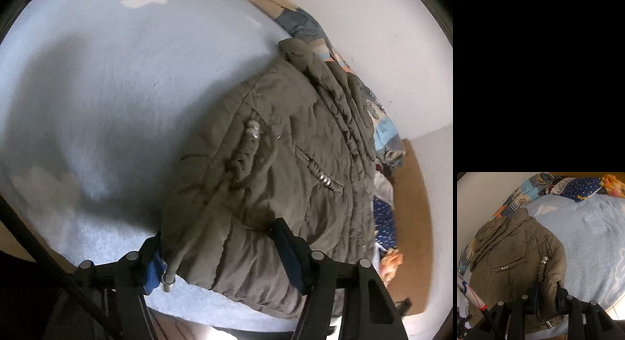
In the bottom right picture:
The estimated depth of the blue bed seen at column 605, row 239 from the camera is 14.8 centimeters.
The estimated depth of the spot at pixel column 527, row 252 from the camera is 18.6 centimeters.
Of the pair the spot at pixel column 530, row 202 and the brown coat seen at column 516, row 254, the one farther out is the spot at pixel column 530, row 202.
Of the spot at pixel column 509, row 241 and the spot at pixel column 526, row 198, the shallower in depth is the spot at pixel column 509, row 241.
